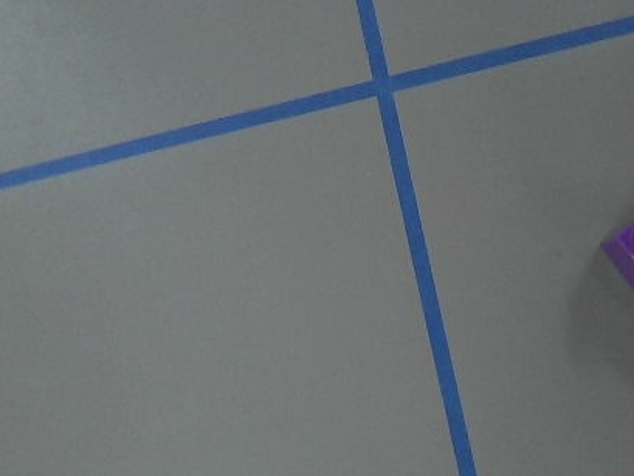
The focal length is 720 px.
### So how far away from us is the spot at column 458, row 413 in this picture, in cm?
It's 40.9 cm away.

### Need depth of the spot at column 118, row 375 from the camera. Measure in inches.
17.6 in.

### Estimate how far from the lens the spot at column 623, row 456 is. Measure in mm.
About 391 mm from the camera.

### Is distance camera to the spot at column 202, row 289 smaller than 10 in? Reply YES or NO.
NO

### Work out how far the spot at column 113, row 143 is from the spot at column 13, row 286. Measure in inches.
I'd say 4.3 in.

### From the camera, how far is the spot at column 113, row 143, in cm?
I'd say 46.6 cm.

